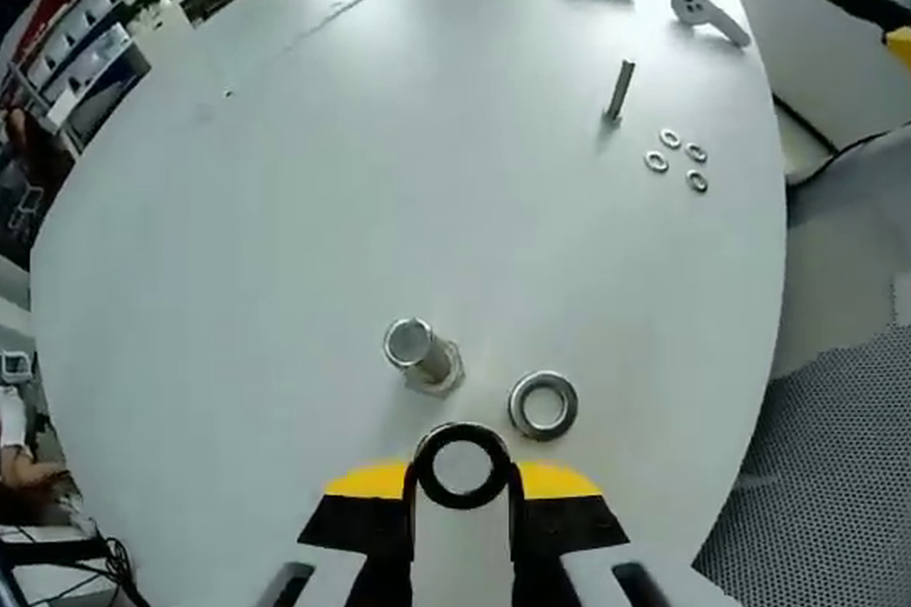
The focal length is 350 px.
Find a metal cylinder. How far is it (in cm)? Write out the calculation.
Pixel: (417, 352)
Edges: (401, 370), (435, 336)
Span in pixels = sqrt((435 - 401)^2 + (370 - 336)^2) = 48 px
Actual span ≈ 1.8 cm
Depth = focal length * actual span / span in pixels = 350 * 1.8 / 48 = 13.1 cm
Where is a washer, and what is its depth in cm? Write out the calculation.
Pixel: (558, 384)
Edges: (518, 430), (568, 380)
Span in pixels = sqrt((568 - 518)^2 + (430 - 380)^2) = 71 px
Actual span ≈ 3.7 cm
Depth = focal length * actual span / span in pixels = 350 * 3.7 / 71 = 18.2 cm
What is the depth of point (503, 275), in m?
0.199
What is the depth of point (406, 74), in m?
0.271
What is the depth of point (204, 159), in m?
0.270
